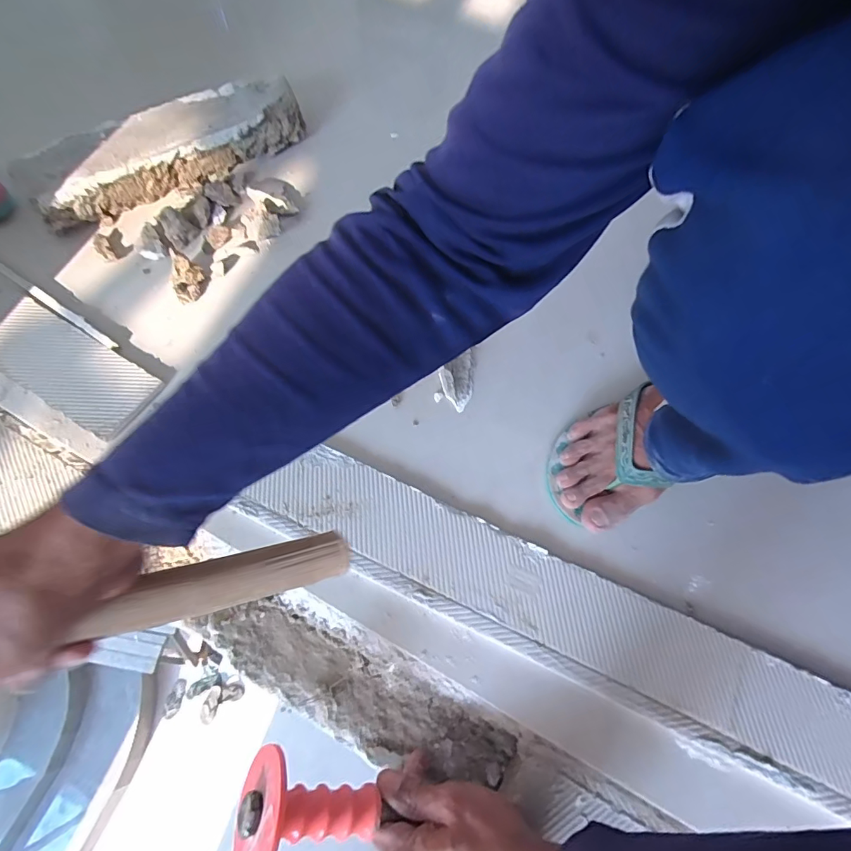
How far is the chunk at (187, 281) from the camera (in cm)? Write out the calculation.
Edge pixels: (184, 255), (184, 304)
True span ≈ 5.8 cm
Span in the image = 304 − 255 = 49 px
Focal length ≈ 460 px
Distance = focal length × true span ÷ span in the image = 460 × 5.8 ÷ 49 = 54.4 cm
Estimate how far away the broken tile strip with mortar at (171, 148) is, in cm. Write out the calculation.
Edge pixels: (35, 203), (299, 105)
True span ≈ 36.9 cm
Span in the image = √((299 − 35)² + (203 − 105)²) = 282 px
Distance = focal length × true span ÷ span in the image = 460 × 36.9 ÷ 282 = 60.2 cm
